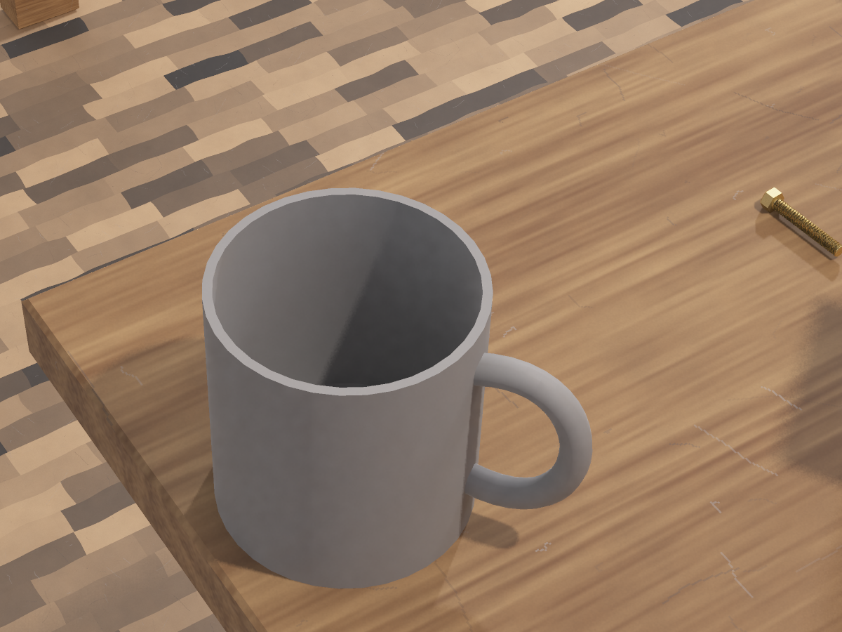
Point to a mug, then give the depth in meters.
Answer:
(370, 446), 0.569 meters

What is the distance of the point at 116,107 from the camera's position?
1982 mm

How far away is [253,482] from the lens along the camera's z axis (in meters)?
0.595

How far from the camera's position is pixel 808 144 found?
0.771 meters

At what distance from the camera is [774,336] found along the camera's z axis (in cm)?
69.9

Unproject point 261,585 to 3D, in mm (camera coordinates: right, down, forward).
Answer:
(-50, 84, 617)

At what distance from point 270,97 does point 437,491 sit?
143.5 cm

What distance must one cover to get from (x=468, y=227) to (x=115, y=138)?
1.267 meters

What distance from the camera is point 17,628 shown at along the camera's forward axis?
1.550m

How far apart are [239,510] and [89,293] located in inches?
5.03

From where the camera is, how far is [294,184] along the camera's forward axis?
6.277ft

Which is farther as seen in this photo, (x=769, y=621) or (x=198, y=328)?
(x=198, y=328)

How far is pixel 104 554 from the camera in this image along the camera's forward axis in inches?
63.05

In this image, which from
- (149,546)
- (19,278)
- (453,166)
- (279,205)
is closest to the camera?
(279,205)

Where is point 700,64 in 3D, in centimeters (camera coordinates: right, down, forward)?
(11.3, -10.1, 80.2)

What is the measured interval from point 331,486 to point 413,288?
80 mm

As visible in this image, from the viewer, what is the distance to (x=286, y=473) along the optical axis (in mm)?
582
